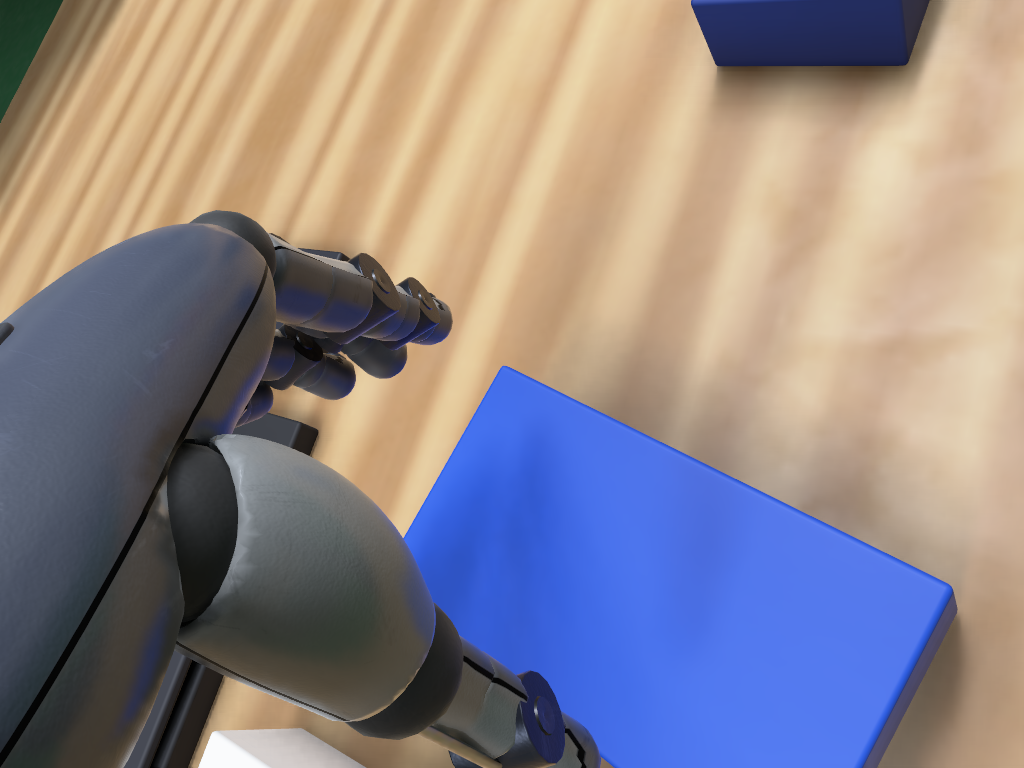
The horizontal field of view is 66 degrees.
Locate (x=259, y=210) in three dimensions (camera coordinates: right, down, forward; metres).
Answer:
(-0.156, -0.107, 0.484)

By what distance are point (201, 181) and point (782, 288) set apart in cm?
39.9

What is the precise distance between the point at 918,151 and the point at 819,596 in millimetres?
179

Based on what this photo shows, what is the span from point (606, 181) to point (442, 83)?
0.138m

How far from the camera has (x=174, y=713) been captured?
35.8cm

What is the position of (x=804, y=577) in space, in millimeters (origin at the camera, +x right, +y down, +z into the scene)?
(80, 53, 215)

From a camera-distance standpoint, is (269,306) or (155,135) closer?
(269,306)

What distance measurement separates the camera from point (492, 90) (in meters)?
0.418

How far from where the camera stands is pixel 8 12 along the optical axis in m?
3.022

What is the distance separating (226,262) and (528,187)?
0.912 feet

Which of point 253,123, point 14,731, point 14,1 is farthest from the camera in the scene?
point 14,1

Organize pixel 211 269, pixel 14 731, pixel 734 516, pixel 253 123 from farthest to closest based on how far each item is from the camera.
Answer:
1. pixel 253 123
2. pixel 734 516
3. pixel 211 269
4. pixel 14 731

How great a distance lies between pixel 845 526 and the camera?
0.261 m

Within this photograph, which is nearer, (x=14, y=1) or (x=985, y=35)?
(x=985, y=35)

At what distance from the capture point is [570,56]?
398mm

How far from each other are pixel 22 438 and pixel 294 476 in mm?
30

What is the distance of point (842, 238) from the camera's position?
29.5 cm

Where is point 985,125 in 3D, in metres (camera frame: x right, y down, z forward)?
(0.171, -0.093, 0.283)

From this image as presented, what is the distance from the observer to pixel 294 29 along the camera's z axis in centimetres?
53.5

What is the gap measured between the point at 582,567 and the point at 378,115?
317mm

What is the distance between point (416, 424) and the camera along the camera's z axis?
0.366 meters

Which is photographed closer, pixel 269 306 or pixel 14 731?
pixel 14 731

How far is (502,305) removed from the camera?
0.365 metres
